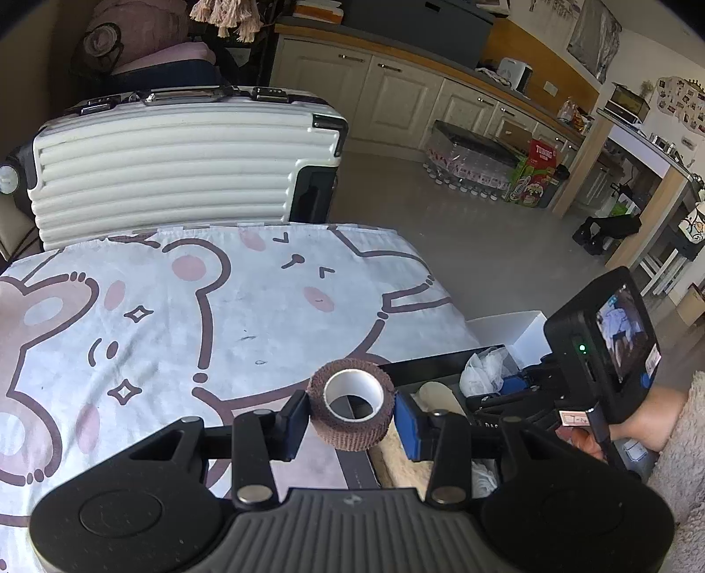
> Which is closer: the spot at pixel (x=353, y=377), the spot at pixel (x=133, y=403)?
the spot at pixel (x=353, y=377)
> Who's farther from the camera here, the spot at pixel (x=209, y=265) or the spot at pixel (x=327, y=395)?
the spot at pixel (x=209, y=265)
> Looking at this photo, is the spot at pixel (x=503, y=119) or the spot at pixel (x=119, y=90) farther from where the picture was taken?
the spot at pixel (x=503, y=119)
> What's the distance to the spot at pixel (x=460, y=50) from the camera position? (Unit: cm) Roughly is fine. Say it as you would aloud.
one hundred thirteen centimetres
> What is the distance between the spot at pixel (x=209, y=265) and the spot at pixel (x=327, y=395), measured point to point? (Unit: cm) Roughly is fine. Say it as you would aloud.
thirty-three centimetres
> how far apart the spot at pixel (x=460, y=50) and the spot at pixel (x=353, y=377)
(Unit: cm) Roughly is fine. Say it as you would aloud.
one hundred seventy-five centimetres
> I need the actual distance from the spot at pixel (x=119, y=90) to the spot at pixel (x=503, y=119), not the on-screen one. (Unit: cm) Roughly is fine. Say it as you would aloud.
one hundred sixty-six centimetres
